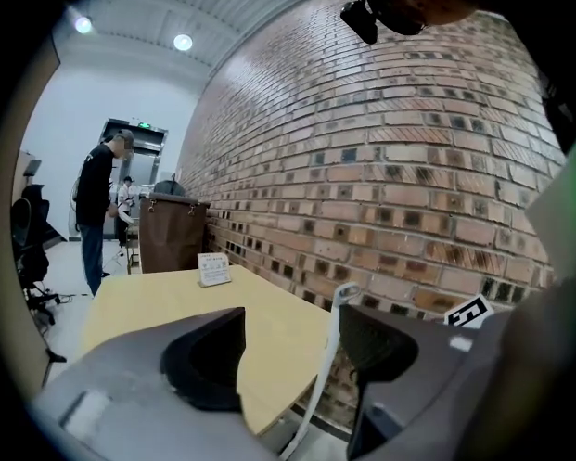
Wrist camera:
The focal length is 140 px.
Prompt: Report the depth value at the surface at [307, 230]. Round it. Reply in plain English.
Response: Relative to the camera, the surface at [307, 230] sits at a depth of 0.46 m.

Prompt: So how far away from us is the surface at [295, 238] in this picture? Round it. Reply in plain English.
Response: From the lens, the surface at [295, 238] is about 0.49 m away.

Prompt: What is the direct line distance between the surface at [222, 156] and the surface at [300, 312]? Round it. Reply in plain English.
Response: The distance of the surface at [222, 156] from the surface at [300, 312] is about 1.15 m.

Prompt: Tell me the distance between the surface at [386, 305] and the surface at [416, 215]. Round it. Reply in plain English.
Response: The real-world distance between the surface at [386, 305] and the surface at [416, 215] is approximately 0.24 m.

Prompt: i need the depth for the surface at [215, 136]
Round it. Reply in plain English.
Response: The surface at [215, 136] lies at roughly 1.13 m from the camera.

Prompt: As seen in the photo, which lies farther from the camera: the surface at [386, 305] or the surface at [300, 312]? Reply in plain English.
Response: Checking the surface at [386, 305] against the surface at [300, 312], the farther from the camera turns out to be the surface at [300, 312].

